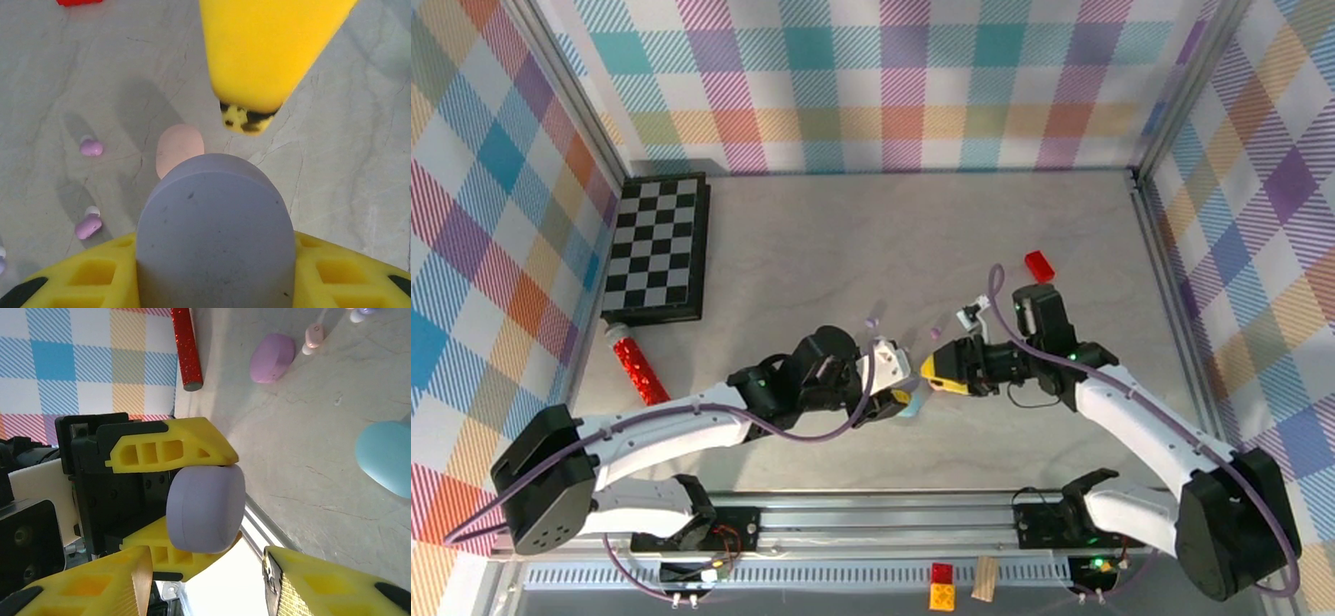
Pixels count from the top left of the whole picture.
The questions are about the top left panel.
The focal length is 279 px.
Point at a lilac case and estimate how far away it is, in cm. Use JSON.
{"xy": [217, 233], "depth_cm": 6.4}
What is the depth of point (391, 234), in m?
0.22
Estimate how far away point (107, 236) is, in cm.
23.4
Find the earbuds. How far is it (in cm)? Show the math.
Position in the image: (91, 146)
Edge pixels: (80, 145), (102, 145)
Size in the image = 102 - 80 = 22 px
Actual size ~ 2.0 cm
Depth = focal length * actual size / size in the image = 279 * 2.0 / 22 = 25.4 cm
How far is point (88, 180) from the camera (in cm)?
26.0
